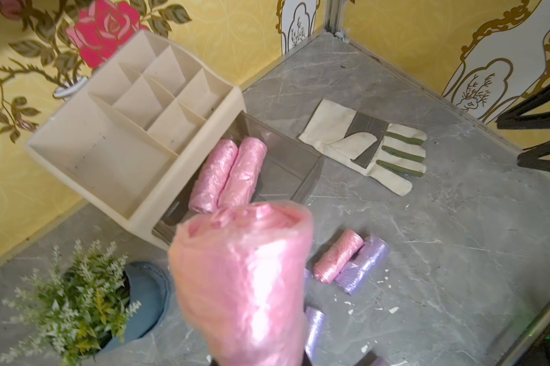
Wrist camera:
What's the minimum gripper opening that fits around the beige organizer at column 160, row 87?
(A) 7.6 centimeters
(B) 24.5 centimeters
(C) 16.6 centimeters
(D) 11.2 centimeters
C
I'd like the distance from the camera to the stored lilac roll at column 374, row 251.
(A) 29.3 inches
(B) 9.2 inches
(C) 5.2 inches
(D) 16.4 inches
D
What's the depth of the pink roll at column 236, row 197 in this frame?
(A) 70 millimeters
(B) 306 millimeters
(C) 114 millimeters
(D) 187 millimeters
B
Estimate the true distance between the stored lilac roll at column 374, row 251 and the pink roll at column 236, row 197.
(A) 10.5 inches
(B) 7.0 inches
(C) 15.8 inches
A
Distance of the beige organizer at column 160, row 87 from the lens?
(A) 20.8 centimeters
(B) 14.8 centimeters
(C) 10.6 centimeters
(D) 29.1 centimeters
D
